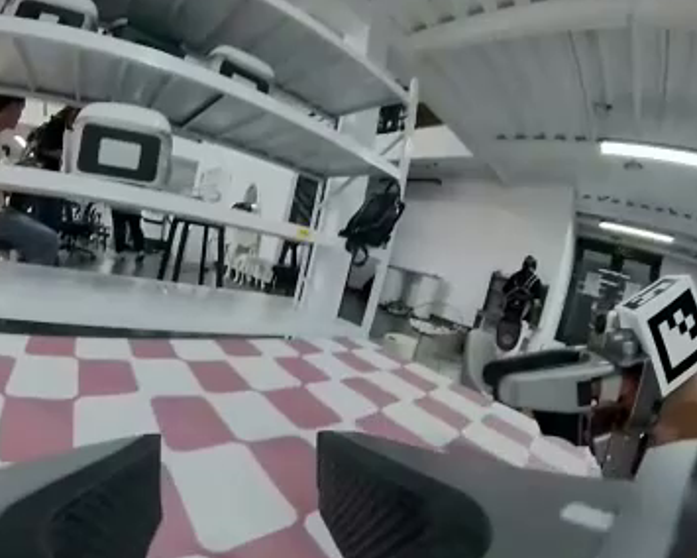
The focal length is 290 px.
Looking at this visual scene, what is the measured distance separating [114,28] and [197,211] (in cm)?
75.1

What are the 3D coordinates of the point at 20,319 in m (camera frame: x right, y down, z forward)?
(-0.826, 0.101, 0.454)

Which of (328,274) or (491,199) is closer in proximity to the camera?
(328,274)

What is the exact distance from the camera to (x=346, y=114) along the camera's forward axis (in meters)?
1.902

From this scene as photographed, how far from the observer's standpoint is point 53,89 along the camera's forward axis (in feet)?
2.327

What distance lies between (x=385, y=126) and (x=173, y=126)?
4.940 m

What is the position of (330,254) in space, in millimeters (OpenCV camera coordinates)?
(-115, -166, 2036)

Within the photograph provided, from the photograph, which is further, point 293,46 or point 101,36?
point 293,46

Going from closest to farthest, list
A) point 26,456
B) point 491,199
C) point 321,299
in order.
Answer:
point 26,456
point 321,299
point 491,199

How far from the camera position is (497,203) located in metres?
4.979

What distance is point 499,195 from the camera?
4966 millimetres

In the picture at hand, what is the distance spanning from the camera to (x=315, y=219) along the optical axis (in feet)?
6.612

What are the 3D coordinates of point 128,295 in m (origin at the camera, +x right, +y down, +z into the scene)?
(-0.808, 0.058, 0.899)

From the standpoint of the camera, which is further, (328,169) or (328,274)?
(328,274)

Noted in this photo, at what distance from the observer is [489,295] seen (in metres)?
4.930

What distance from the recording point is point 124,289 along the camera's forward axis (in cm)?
94.5

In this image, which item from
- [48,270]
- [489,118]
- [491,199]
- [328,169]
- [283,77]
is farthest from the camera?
[491,199]

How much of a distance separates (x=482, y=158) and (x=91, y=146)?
441.7 centimetres

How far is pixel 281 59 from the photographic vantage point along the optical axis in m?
1.298

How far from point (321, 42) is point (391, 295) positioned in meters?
4.935

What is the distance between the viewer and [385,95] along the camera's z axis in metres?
1.551

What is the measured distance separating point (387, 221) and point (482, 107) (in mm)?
2760

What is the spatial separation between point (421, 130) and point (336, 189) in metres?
3.512
